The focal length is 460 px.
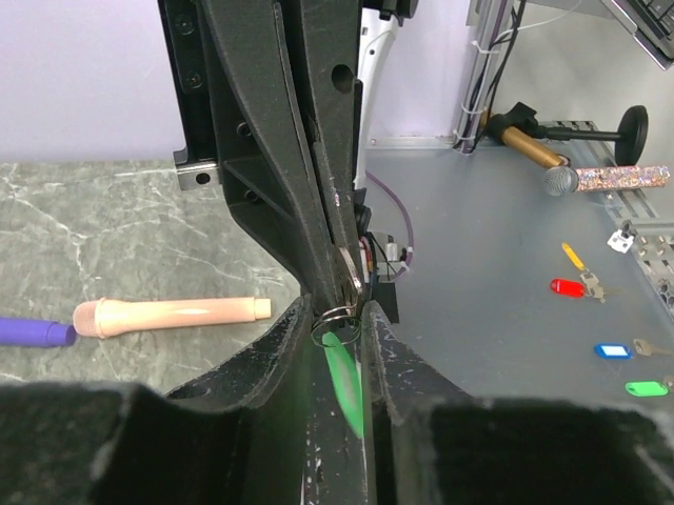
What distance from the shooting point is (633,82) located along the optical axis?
936mm

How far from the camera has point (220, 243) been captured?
2.240ft

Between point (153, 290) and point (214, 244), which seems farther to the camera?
point (214, 244)

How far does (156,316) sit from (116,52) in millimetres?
422

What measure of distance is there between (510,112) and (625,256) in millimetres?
330

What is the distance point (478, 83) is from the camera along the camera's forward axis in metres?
0.74

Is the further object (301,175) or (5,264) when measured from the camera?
(5,264)

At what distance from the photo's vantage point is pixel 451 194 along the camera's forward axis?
752mm

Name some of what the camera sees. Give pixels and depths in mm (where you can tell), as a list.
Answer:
- green key (343,379)
- small wire keyring (337,315)
- thin brass-coloured key (350,276): 148 mm

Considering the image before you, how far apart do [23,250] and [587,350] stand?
31.09 inches

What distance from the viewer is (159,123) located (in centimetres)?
80.0

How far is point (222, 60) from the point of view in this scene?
0.458 ft

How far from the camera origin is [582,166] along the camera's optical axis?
809 mm

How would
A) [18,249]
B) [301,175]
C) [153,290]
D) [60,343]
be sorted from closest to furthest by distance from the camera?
[301,175] < [60,343] < [153,290] < [18,249]

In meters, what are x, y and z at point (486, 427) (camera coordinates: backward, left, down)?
(-0.032, -0.011, 0.013)

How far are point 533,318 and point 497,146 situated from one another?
1.242 feet

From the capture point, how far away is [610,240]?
0.68 metres

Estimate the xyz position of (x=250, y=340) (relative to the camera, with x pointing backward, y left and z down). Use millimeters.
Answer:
(-578, 109, 111)
